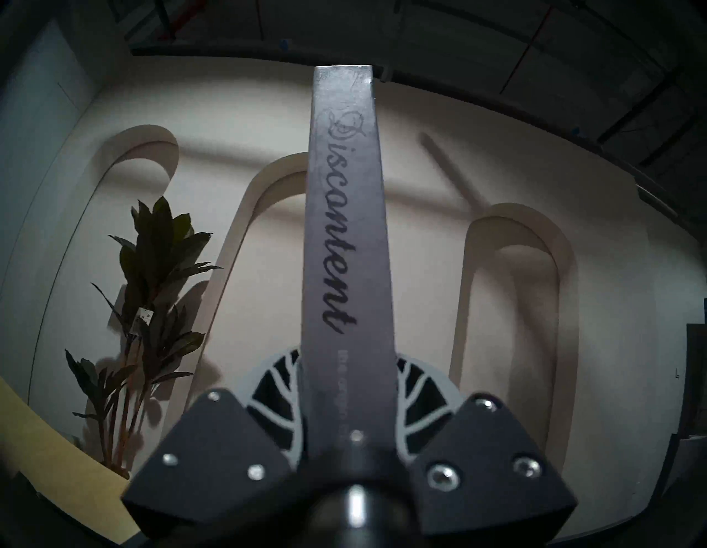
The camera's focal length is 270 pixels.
> Point <191, 72> — depth? Measure in feet.
About 5.8 feet
> What's the length of the vector from point <191, 72> to point <558, 122>? Measure in feet.
About 9.6 feet
> Which sits closer to the camera, point <294, 41> or point <88, 206>, in this frame?
Point <88, 206>
